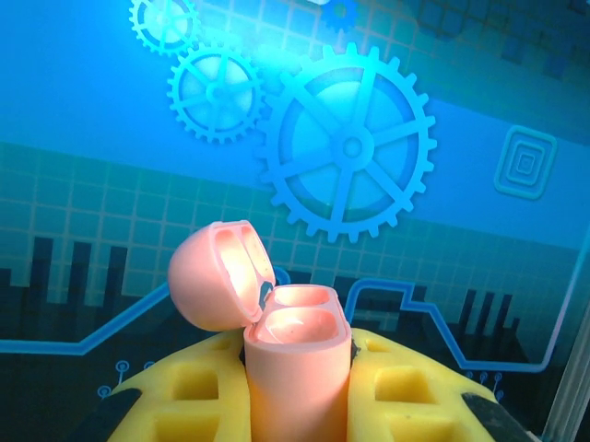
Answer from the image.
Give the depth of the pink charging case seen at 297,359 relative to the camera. It's 0.061 meters away.
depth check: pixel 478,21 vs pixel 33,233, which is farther Pixel 478,21 is further.
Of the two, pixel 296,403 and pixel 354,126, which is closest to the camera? Pixel 296,403 sits closer.
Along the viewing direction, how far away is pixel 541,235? It's 0.665 meters away.
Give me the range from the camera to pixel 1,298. Around 0.442 meters.
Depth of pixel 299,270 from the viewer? About 0.548 meters.
